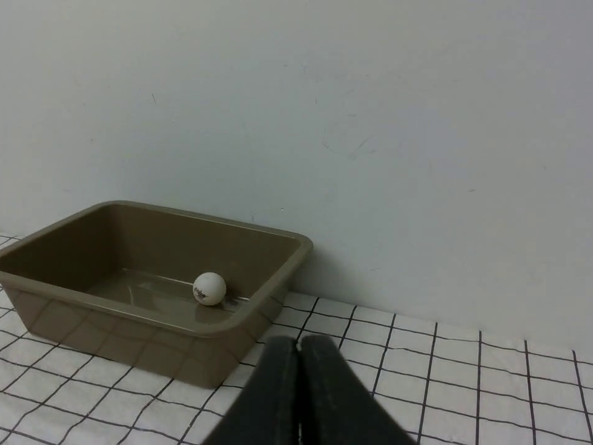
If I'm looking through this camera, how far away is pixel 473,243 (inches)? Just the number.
23.9
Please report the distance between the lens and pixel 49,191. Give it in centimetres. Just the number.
76.3
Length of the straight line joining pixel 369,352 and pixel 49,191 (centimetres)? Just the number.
48.6
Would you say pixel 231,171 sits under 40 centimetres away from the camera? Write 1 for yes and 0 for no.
0
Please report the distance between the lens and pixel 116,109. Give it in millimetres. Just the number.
671
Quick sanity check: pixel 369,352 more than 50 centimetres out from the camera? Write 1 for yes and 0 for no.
1
